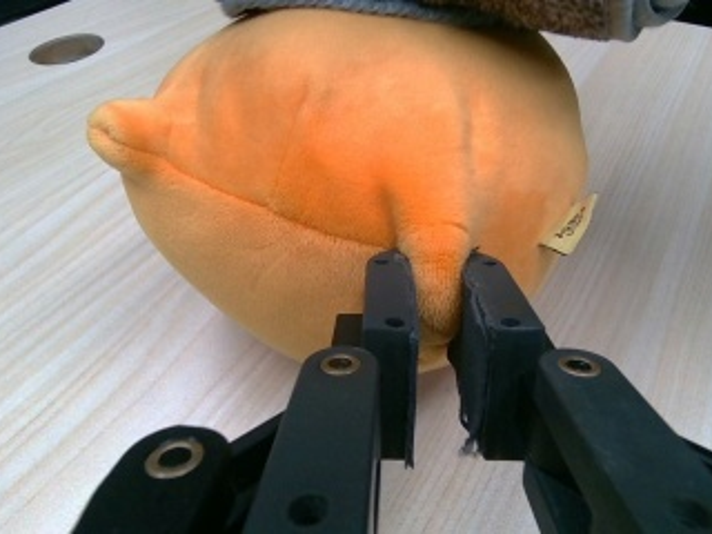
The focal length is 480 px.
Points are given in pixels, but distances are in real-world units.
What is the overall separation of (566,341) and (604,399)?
0.376 ft

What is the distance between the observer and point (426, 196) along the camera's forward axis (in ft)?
0.311

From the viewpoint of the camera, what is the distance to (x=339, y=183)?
0.372 feet

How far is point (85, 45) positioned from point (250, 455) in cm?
39.6

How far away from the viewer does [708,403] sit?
146mm

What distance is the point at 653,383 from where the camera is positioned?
0.153 m

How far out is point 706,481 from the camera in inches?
1.83

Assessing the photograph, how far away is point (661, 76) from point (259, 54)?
0.272m

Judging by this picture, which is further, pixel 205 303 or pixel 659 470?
pixel 205 303

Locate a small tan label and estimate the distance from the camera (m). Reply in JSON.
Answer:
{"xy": [568, 225], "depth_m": 0.127}

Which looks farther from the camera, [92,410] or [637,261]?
[637,261]

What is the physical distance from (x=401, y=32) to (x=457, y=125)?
0.032 m

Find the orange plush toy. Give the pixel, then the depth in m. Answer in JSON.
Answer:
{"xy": [341, 167], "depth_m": 0.115}

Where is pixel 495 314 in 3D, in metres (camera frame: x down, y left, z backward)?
(0.008, -0.022, -0.077)

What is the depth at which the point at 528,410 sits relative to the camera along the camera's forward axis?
0.245ft

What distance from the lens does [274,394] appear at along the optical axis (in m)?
0.163

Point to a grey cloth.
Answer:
(497, 10)

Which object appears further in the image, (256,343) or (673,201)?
(673,201)

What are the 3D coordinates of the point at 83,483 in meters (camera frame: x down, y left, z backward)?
(0.065, 0.081, -0.149)

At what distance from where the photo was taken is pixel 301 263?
0.351ft
